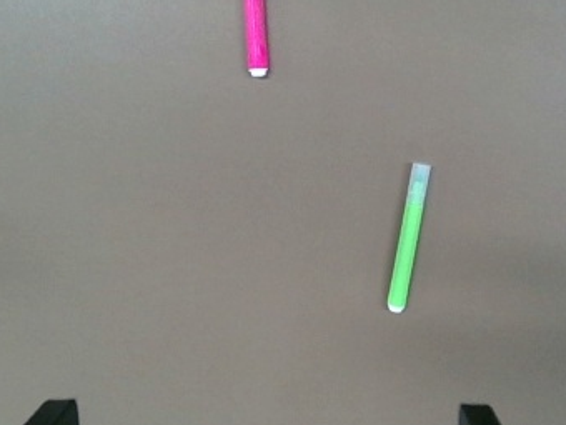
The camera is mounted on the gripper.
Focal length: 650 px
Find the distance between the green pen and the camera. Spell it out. fifty-five centimetres
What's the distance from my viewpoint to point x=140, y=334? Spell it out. sixty centimetres
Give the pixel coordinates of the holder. no holder in this image
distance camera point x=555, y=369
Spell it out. fifty-eight centimetres
